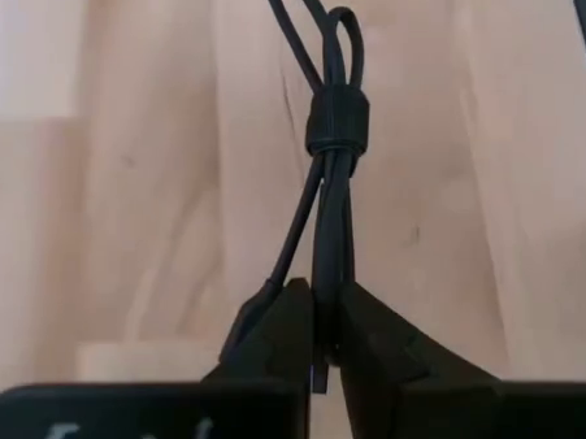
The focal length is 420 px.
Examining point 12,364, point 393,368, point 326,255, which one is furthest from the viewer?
point 12,364

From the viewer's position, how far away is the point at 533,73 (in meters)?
0.168

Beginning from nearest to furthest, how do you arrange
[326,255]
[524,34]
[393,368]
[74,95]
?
[393,368], [326,255], [74,95], [524,34]

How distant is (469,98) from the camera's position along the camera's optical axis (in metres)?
0.163

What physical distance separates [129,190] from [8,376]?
0.224 ft

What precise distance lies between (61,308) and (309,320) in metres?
0.092

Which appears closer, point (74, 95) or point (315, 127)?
point (315, 127)

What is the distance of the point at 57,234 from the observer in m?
0.138

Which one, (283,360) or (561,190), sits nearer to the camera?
(283,360)

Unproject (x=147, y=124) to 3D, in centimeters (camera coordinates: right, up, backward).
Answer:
(-5.2, 3.4, -15.0)

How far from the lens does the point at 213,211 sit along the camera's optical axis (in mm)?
144

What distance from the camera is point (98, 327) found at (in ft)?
0.429

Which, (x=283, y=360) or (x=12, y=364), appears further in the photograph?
(x=12, y=364)

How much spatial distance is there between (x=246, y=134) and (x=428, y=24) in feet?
0.288

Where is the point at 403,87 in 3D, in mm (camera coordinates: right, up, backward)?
(42, 50, -162)

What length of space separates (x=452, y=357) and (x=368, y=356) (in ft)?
0.044

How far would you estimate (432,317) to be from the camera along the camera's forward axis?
5.49 inches

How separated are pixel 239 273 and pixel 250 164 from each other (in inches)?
1.53

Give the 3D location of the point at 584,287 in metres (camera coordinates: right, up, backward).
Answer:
(0.101, -0.024, -0.146)

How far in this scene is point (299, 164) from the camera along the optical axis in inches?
5.92

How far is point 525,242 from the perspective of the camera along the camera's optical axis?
149 millimetres

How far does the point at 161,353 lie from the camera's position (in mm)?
130

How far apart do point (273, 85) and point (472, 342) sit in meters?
0.114
